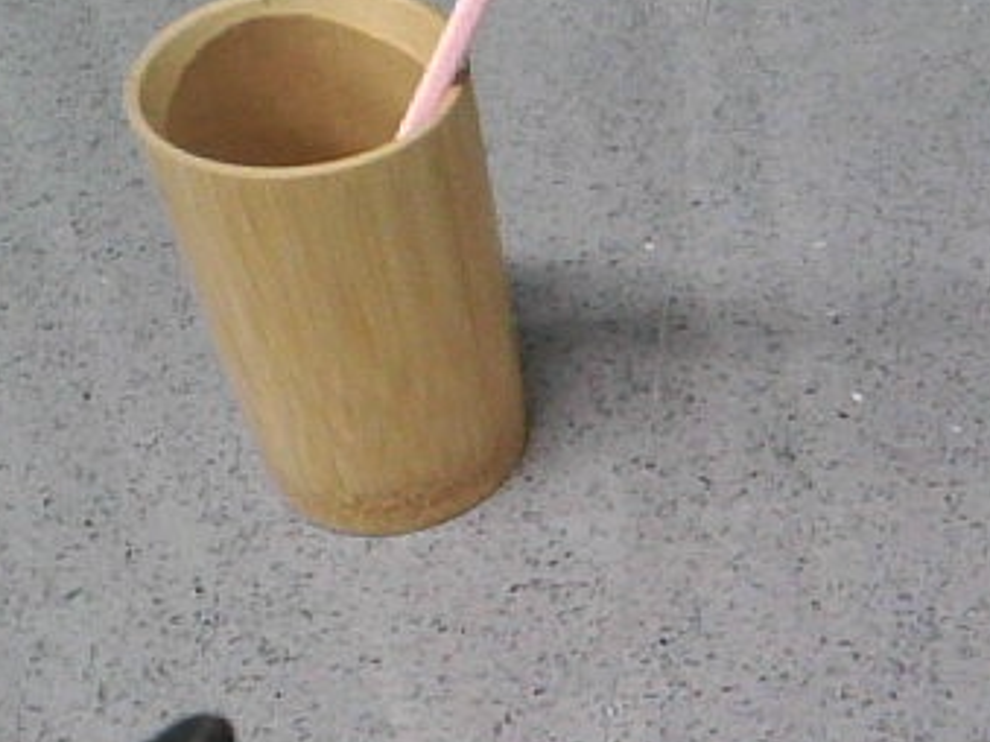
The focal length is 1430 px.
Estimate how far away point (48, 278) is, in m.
0.487
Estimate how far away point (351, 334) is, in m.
0.347
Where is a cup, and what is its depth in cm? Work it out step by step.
Pixel: (337, 241)
Edges: (204, 307), (491, 200)
Size in pixels = sqrt((491 - 204)**2 + (307 - 200)**2) = 306 px
Physical size ~ 7.4 cm
Distance = focal length * physical size / size in pixels = 1430 * 7.4 / 306 = 34.6 cm
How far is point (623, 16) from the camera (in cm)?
59.6
